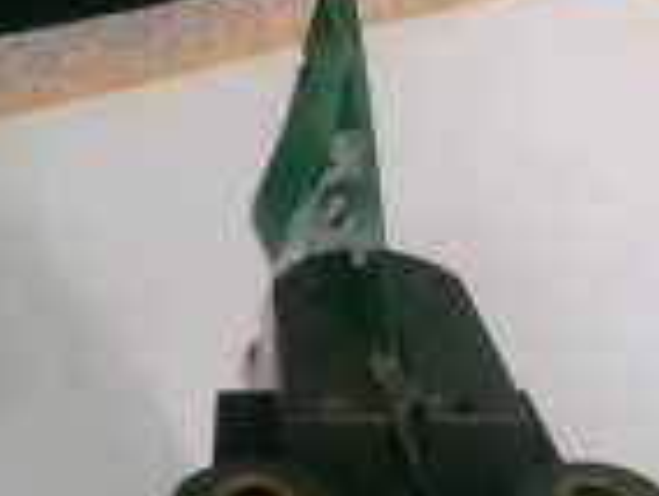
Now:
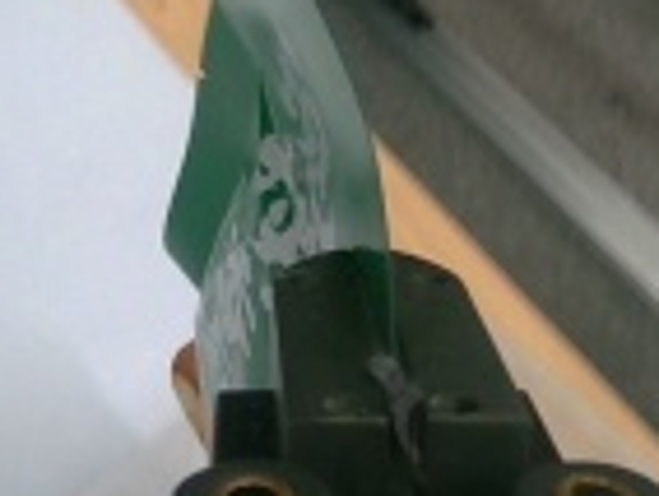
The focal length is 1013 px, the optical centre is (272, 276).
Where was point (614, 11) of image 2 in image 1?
out of view
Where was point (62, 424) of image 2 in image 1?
out of view
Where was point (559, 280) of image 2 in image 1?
out of view
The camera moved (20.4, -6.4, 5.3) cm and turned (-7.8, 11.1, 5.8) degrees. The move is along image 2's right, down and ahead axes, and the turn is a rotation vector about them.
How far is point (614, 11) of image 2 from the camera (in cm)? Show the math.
In image 1: out of view, so can't triangulate
Depth ~ 154.9 cm
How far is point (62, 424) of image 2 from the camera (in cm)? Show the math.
In image 1: out of view, so can't triangulate
Depth ~ 35.7 cm
